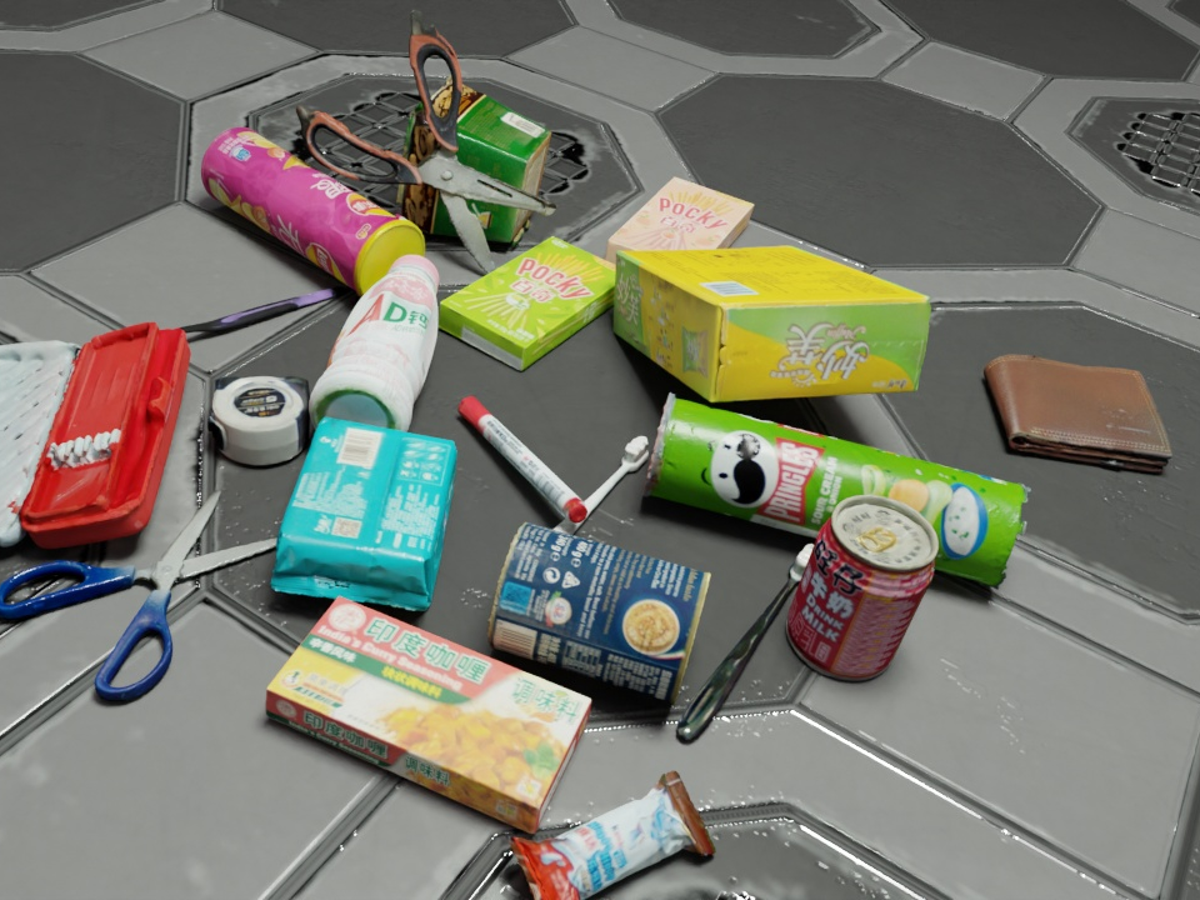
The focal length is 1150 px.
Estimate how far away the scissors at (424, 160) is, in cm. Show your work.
Opposite edges: (410, 39), (554, 210)
Actual size across the line of sight ~ 18.3 cm
Size in the image = sqrt((554 - 410)**2 + (210 - 39)**2) = 224 px
Distance from the camera = focal length * actual size / size in the image = 1150 * 18.3 / 224 = 94.0 cm
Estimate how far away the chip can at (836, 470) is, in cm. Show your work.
Opposite edges: (655, 446), (1017, 539)
Actual size across the line of sight ~ 24.5 cm
Size in the image = sqrt((1017 - 655)**2 + (539 - 446)**2) = 374 px
Distance from the camera = focal length * actual size / size in the image = 1150 * 24.5 / 374 = 75.3 cm
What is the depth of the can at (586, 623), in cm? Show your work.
Opposite edges: (498, 582), (694, 639)
Actual size across the line of sight ~ 11.4 cm
Size in the image = sqrt((694 - 498)**2 + (639 - 582)**2) = 204 px
Distance from the camera = focal length * actual size / size in the image = 1150 * 11.4 / 204 = 64.3 cm
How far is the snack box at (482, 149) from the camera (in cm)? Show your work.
Opposite edges: (467, 82), (434, 234)
Actual size across the line of sight ~ 13.6 cm
Size in the image = sqrt((467 - 434)**2 + (234 - 82)**2) = 156 px
Distance from the camera = focal length * actual size / size in the image = 1150 * 13.6 / 156 = 100.3 cm
